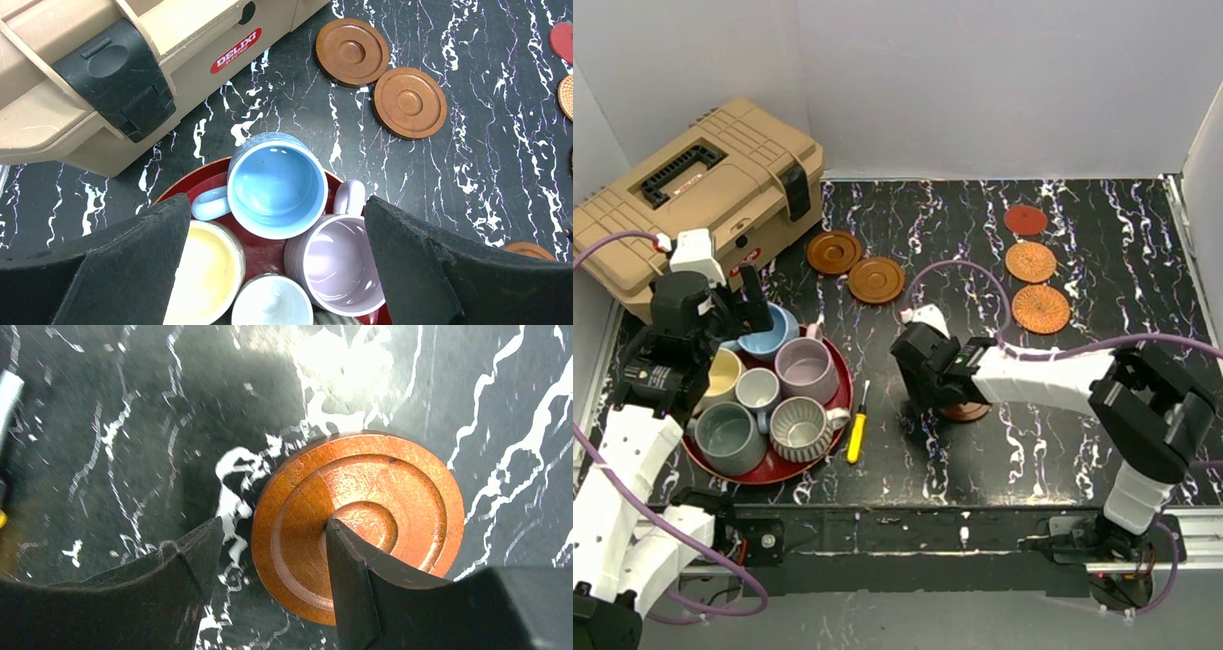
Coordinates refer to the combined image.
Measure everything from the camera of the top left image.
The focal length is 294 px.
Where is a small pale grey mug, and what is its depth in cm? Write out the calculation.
Location: (274, 304)
Opposite edges: (236, 299), (309, 299)
Span in the image = 309 - 236 = 73 px
True span ~ 6.2 cm
Distance = focal length * true span / span in the image = 294 * 6.2 / 73 = 25.0 cm
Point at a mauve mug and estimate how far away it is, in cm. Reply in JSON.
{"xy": [338, 267], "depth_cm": 32.8}
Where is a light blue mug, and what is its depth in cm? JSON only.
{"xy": [274, 183], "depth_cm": 33.1}
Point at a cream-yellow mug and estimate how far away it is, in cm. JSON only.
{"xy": [203, 271], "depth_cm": 26.0}
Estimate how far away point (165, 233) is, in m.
0.117
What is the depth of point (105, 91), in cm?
17.6
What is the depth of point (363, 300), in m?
0.277
